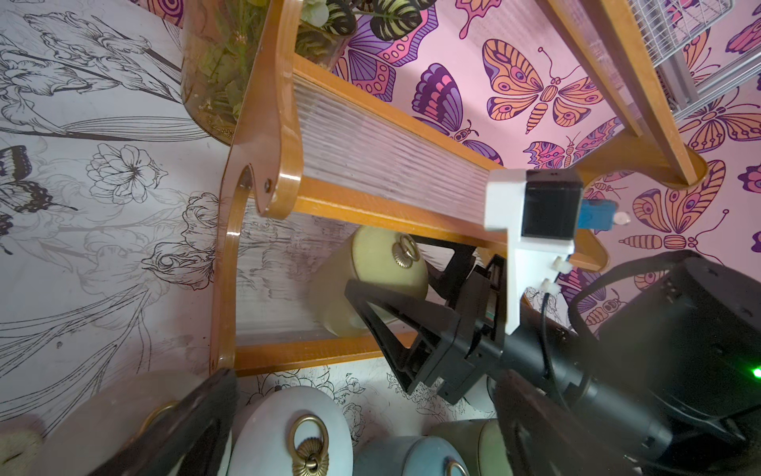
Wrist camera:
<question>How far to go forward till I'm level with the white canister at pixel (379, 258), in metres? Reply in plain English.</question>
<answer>The along-axis distance from the fingertips to the white canister at pixel (379, 258) works out to 0.114 metres.</answer>
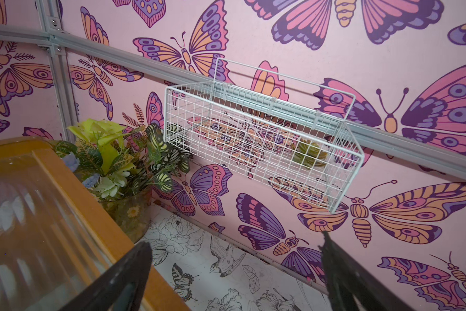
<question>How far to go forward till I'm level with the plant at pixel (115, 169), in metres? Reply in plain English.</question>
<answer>The along-axis distance from the fingertips to the plant at pixel (115, 169) works out to 0.262 metres.</answer>
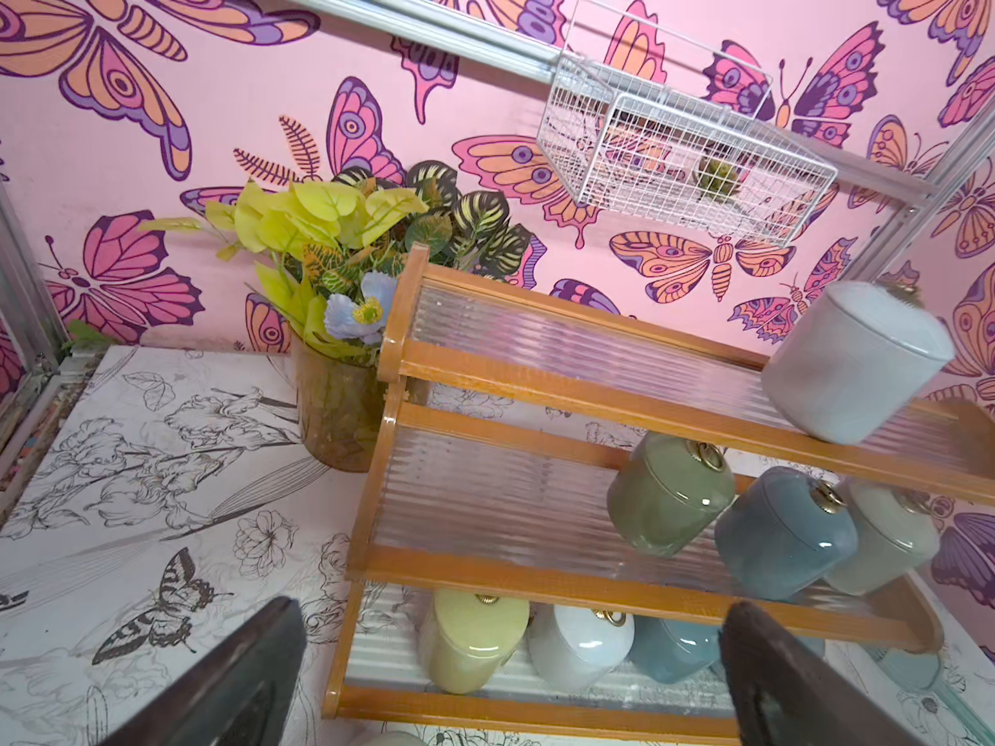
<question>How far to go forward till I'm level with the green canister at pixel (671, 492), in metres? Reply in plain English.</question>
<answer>The along-axis distance from the fingertips to the green canister at pixel (671, 492) works out to 0.179 metres.</answer>
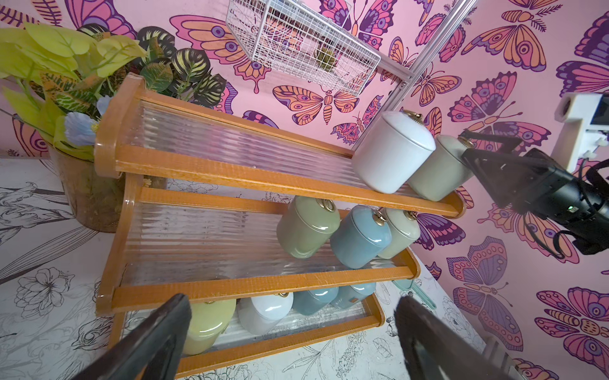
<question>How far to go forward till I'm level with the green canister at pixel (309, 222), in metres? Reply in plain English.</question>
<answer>The along-axis distance from the fingertips to the green canister at pixel (309, 222) works out to 0.171 metres.</answer>
